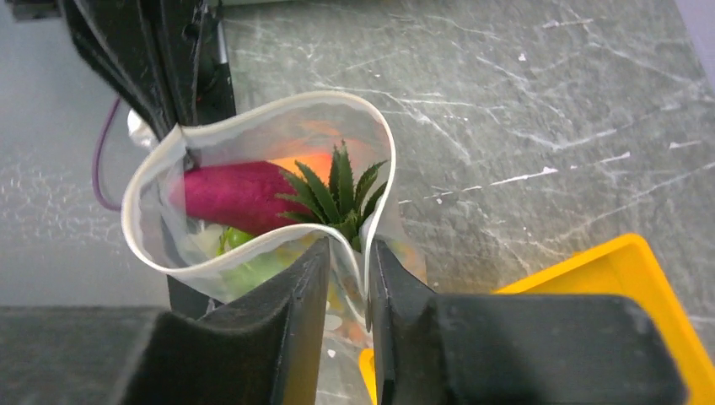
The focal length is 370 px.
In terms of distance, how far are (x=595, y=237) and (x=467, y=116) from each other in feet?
0.797

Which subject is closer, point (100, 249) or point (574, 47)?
point (100, 249)

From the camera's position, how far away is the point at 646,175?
0.517m

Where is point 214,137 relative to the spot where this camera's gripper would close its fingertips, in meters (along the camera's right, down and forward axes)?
(-0.074, -0.053, 0.045)

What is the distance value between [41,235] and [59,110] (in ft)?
0.589

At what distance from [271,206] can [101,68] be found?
0.376 ft

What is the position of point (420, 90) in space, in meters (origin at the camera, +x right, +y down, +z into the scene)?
(0.082, -0.161, 0.535)

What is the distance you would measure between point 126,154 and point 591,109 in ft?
2.203

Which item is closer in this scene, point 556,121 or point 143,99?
point 143,99

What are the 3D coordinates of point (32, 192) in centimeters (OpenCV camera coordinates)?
(-45.2, -1.1, 49.3)

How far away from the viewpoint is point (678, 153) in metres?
0.524

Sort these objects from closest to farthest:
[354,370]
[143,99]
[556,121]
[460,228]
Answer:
[143,99]
[354,370]
[460,228]
[556,121]

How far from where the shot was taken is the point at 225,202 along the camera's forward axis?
0.197 m

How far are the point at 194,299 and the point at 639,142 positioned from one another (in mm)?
657

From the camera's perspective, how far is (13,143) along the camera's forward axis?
50.7cm

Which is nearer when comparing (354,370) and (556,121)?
(354,370)

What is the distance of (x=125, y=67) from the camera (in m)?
0.156

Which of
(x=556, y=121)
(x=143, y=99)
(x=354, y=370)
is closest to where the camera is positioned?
(x=143, y=99)

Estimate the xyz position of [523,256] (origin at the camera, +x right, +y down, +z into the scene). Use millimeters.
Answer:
(214, 74, 491)

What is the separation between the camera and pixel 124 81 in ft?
0.616

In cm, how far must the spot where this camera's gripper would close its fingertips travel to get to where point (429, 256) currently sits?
35.6

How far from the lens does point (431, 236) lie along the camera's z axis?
0.494 metres

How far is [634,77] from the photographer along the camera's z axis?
54.7 centimetres

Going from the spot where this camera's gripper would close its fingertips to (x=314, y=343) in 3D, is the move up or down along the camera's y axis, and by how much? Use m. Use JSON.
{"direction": "down", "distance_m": 0.028}

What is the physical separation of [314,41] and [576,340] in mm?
581

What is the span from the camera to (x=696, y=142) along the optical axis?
528 mm

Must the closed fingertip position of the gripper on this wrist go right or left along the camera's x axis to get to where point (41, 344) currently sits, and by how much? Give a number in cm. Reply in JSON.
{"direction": "left", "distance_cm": 2.2}
